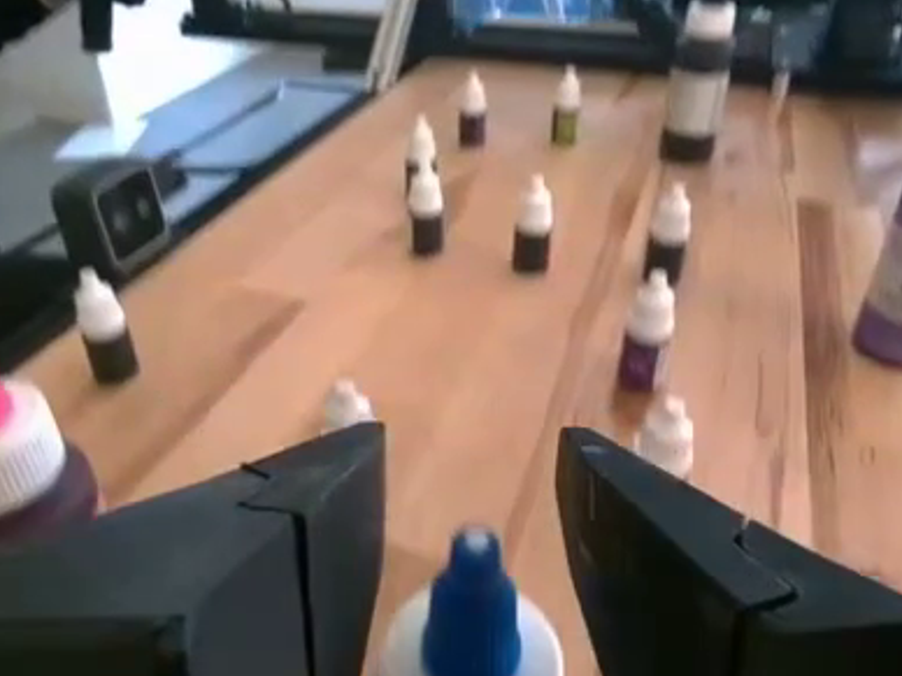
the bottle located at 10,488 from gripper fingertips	11.1 centimeters
